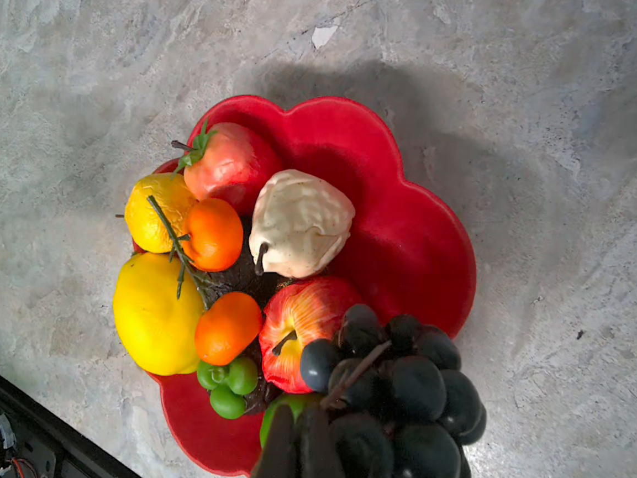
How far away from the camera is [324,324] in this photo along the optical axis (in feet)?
0.711

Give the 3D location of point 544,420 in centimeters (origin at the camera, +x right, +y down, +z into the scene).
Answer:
(13.5, 10.1, 24.4)

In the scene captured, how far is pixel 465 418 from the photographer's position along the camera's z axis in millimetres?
101

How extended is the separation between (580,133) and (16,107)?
1.833 feet

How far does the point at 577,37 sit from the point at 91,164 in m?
0.421

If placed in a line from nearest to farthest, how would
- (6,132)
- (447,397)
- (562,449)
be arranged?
(447,397) < (562,449) < (6,132)

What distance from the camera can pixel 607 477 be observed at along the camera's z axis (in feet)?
0.770

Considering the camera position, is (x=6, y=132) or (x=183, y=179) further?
(x=6, y=132)

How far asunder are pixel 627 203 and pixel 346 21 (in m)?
0.210

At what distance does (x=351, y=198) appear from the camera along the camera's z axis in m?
0.265

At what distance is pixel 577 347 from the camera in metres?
0.236

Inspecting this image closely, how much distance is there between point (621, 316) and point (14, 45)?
628 mm

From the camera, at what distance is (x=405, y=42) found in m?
0.259

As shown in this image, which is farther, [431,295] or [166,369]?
[166,369]

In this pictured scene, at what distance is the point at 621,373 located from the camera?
0.754 feet

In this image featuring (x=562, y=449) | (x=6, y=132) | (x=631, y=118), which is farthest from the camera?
(x=6, y=132)

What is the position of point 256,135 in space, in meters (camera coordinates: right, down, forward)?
(-0.043, -0.066, 0.246)

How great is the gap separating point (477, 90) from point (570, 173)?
0.072 metres

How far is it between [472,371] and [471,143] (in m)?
0.138

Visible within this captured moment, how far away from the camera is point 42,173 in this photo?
0.399 metres

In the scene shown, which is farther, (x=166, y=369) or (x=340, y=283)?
(x=166, y=369)

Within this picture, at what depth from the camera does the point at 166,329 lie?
250 mm

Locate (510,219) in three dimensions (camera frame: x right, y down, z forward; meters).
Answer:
(0.120, -0.013, 0.244)
